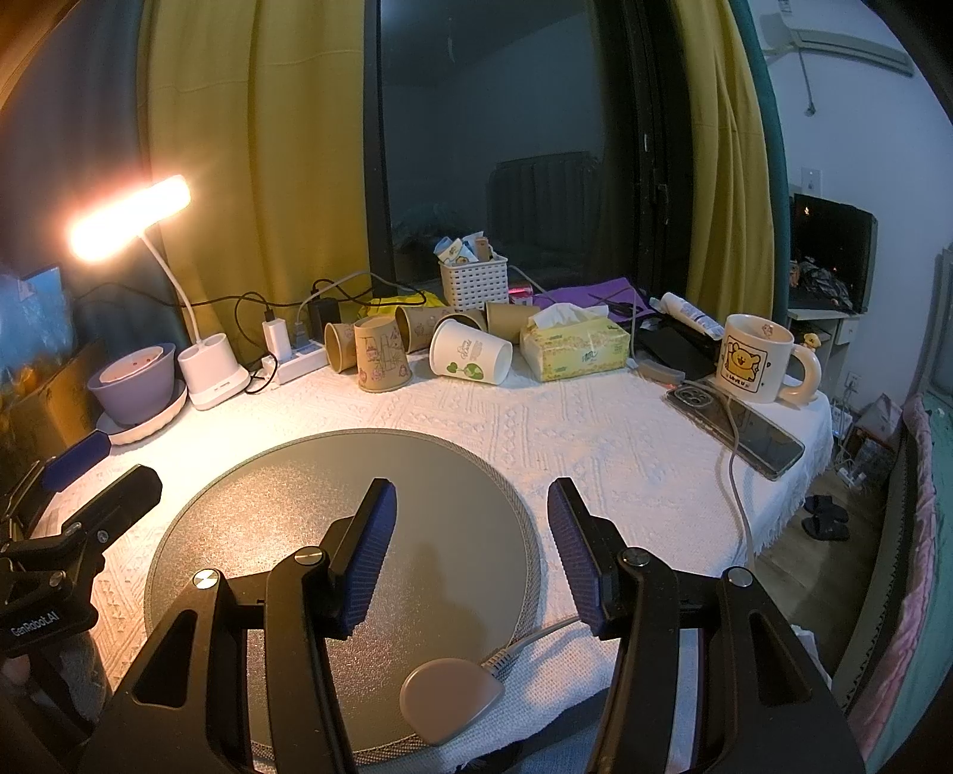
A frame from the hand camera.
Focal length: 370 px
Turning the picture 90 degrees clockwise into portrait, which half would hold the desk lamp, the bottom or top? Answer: Top
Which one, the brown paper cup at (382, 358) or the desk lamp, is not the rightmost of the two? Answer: The desk lamp
